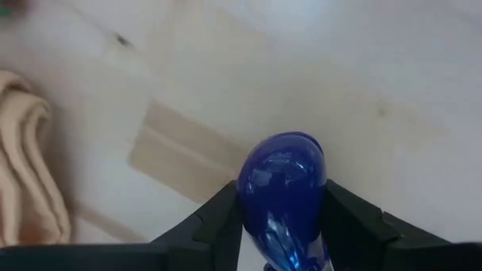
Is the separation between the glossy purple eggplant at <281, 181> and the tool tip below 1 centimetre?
No.
